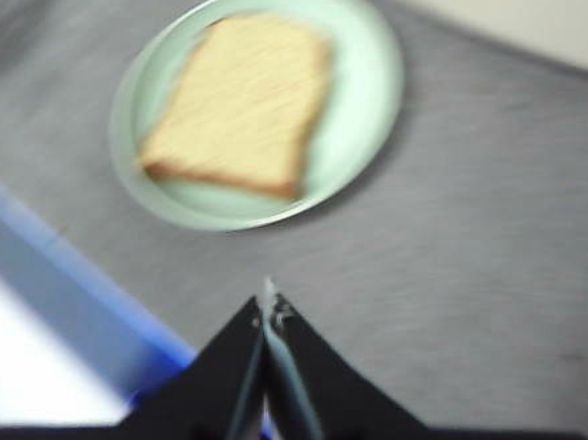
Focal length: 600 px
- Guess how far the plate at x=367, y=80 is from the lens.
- Somewhere near 16.8 inches.
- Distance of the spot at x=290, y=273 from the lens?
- 15.3 inches, roughly.
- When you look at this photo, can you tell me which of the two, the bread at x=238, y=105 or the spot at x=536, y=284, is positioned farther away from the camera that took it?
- The bread at x=238, y=105 is further away.
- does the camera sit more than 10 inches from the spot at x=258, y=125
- yes
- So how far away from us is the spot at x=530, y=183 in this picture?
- Somewhere near 15.0 inches.
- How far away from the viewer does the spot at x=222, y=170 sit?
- Looks like 15.7 inches.
